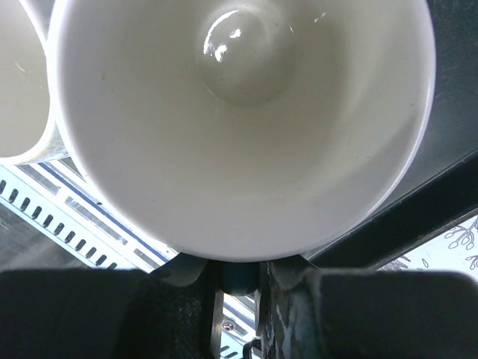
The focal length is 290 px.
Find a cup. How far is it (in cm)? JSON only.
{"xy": [243, 129], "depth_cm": 14.0}
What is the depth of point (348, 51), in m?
0.102
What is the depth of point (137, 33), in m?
0.105
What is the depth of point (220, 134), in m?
0.131
